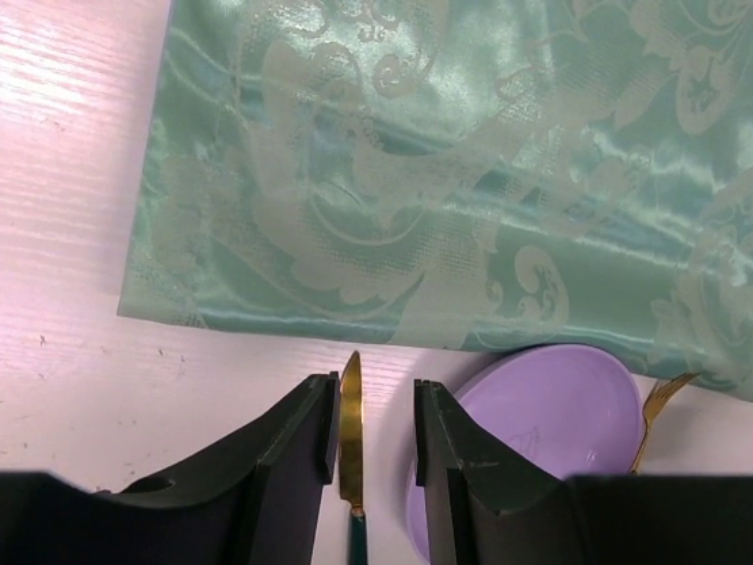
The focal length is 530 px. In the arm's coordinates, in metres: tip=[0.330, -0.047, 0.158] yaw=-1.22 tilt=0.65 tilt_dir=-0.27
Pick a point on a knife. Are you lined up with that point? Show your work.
Knife: pixel (354, 399)
Where the gripper would land, going straight down: (273, 273)
Gap right in the picture ≈ 0.045 m
Gap up in the picture ≈ -0.087 m
Picture right, in the arm's axes = (cos(yaw), sin(yaw)) = (cos(-1.22), sin(-1.22)) = (0.344, -0.939)
Picture up, in the arm's axes = (-sin(yaw), cos(yaw)) = (0.939, 0.344)
Move = gap right · picture right + gap up · picture up = 0.045 · (0.344, -0.939) + (-0.087) · (0.939, 0.344) = (-0.066, -0.072) m
Goal = tip + move = (0.330, -0.047) + (-0.066, -0.072) = (0.264, -0.119) m
Length of the move = √((-0.066)² + (-0.072)²) = 0.098 m
Lined up (within 0.02 m)? 0.098 ≥ 0.02, so no
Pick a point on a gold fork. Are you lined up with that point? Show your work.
Gold fork: pixel (662, 389)
Where the gripper would land, going straight down: (273, 273)
Gap right in the picture ≈ 0.312 m
Gap up in the picture ≈ -0.133 m
Picture right, in the arm's axes = (cos(yaw), sin(yaw)) = (cos(-1.22), sin(-1.22)) = (0.344, -0.939)
Picture up, in the arm's axes = (-sin(yaw), cos(yaw)) = (0.939, 0.344)
Move = gap right · picture right + gap up · picture up = 0.312 · (0.344, -0.939) + (-0.133) · (0.939, 0.344) = (-0.018, -0.339) m
Goal = tip + move = (0.330, -0.047) + (-0.018, -0.339) = (0.312, -0.386) m
Length of the move = √((-0.018)² + (-0.339)²) = 0.339 m
Lined up (within 0.02 m)? 0.339 ≥ 0.02, so no
